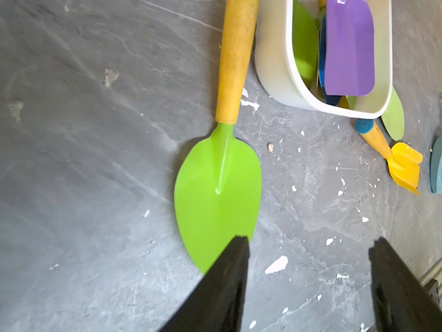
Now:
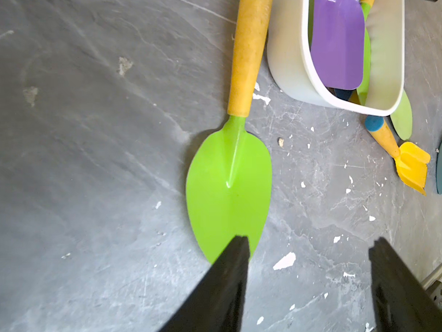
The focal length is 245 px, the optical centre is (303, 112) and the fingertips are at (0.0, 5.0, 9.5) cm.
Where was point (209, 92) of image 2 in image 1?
[197, 100]
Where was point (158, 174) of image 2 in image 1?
[146, 183]
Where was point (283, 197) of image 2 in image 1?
[273, 201]
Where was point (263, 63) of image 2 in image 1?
[251, 69]
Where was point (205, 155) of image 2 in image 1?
[193, 162]
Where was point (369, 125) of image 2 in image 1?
[359, 127]
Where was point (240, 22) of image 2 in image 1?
[226, 30]
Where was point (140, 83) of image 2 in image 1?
[127, 94]
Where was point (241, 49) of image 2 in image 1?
[228, 57]
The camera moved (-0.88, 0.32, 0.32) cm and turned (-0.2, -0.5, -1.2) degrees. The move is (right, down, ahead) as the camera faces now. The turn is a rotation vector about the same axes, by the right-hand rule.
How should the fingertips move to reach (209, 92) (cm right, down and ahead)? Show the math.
In image 1: (197, 100)
Lens distortion: small
Without the rotation = (197, 100) rotated by (0.2, 0.5, 1.2) degrees = (200, 97)
Parallax in x = 200 - 209 = -9 px, too small to triangulate
Depth: about 19.1 cm
Right of the camera = (x - centre x) * depth / focal length = (209 - 303) * 19.1 / 245 = -7.3 cm
Down from the camera = (y - centre y) * depth / focal length = (92 - 112) * 19.1 / 245 = -1.6 cm
Offset = (right, down, depth) - fingertips = (-7.3, -1.6, 19.1) - (0.0, 5.0, 9.5) = (-7.3, -6.6, 9.6) cm
Would the fingertips close on that exact spot? no
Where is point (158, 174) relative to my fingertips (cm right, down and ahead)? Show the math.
In image 1: (146, 183)
Lens distortion: small
Without the rotation = (146, 183) rotated by (0.2, 0.5, 1.2) degrees = (148, 178)
Parallax in x = 148 - 158 = -10 px
Pixels from centre = 148 - 303 = -155 px
Depth = (focal length * move right - pixels from centre * move ahead) / parallax = (245 * (-0.88) - (-155) * 0.32) / (-10) = (-215.6 - (-49.6)) / (-10) = -166 / (-10) = 16.6 cm
Right of the camera: about -9.8 cm
Down from the camera: about 3.9 cm
Offset = (right, down, depth) - fingertips = (-9.8, 3.9, 16.6) - (0.0, 5.0, 9.5) = (-9.8, -1.1, 7.1) cm
Would the fingertips close on that exact spot? no
